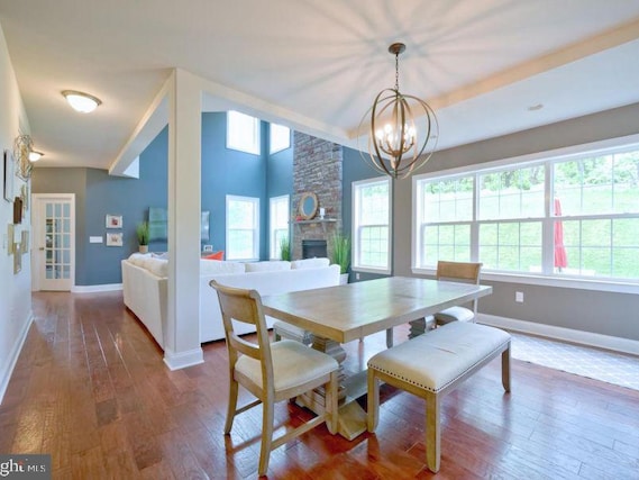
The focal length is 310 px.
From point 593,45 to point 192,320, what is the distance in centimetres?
374

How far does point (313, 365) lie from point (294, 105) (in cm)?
281

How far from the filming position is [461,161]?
4282 mm

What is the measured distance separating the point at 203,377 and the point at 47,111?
12.0 feet

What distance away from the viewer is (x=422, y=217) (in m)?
4.77

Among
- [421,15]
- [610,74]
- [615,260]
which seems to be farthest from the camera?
[615,260]

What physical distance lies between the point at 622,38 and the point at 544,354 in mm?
2596

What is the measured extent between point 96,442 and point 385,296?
71.9 inches

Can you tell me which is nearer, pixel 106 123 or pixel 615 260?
pixel 615 260

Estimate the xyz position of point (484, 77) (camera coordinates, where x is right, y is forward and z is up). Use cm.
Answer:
(150, 278, 147)

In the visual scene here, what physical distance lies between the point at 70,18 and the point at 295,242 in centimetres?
514

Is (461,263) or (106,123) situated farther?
(106,123)

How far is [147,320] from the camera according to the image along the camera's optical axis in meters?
3.61

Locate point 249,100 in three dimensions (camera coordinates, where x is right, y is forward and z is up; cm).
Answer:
(-70, 322, 141)

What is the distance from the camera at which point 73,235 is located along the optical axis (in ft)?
21.6

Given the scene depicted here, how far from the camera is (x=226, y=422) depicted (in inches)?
70.1

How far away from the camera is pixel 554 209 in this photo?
11.4ft

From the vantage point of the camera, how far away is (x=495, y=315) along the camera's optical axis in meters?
3.88

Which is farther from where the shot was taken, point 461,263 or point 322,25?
point 461,263

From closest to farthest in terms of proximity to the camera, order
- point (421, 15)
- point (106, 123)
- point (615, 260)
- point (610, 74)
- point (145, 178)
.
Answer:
point (421, 15) < point (610, 74) < point (615, 260) < point (106, 123) < point (145, 178)

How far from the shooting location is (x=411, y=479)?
1421 millimetres

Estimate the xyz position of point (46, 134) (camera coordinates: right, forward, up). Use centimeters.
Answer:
(-383, 460, 149)

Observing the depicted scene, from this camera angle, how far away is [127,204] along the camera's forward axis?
6853mm
